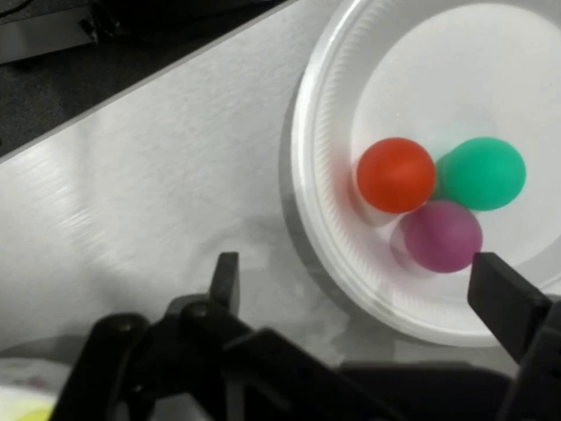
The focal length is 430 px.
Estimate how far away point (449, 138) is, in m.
0.24
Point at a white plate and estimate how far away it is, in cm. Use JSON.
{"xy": [513, 65], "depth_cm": 24.0}
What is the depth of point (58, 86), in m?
0.93
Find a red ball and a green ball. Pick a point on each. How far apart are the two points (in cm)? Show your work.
Red ball: at (395, 176), depth ≈ 20.3 cm
Green ball: at (485, 174), depth ≈ 21.2 cm
Gap in the image plane ≈ 4.7 cm
Depth gap = 21.2 - 20.3 = 0.9 cm
Total distance = √(gap in the image plane² + depth gap²) = √(4.7² + 0.9²) = 4.8 cm
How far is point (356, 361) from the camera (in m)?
0.27
